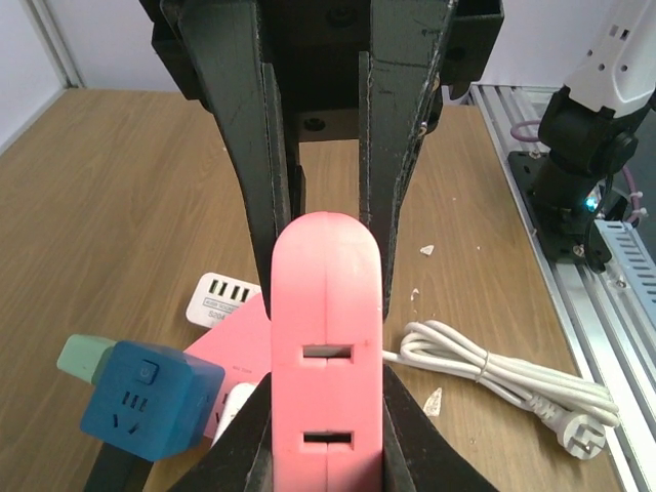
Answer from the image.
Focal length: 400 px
1. Suppose this photo were printed on window glass so it reads correctly from indoors. Seen from indoors, is the pink adapter located at <326, 284> to the right or left of the blue cube plug located at <151, 404>?
right
2. If the blue cube plug located at <151, 404> were turned to face toward the pink adapter located at <326, 284>, which way would it face in the image, left or right?
right
3. In a depth map from this camera where larger values mean farther, would the pink adapter located at <326, 284> have a smaller value than the blue cube plug located at <151, 404>?
yes
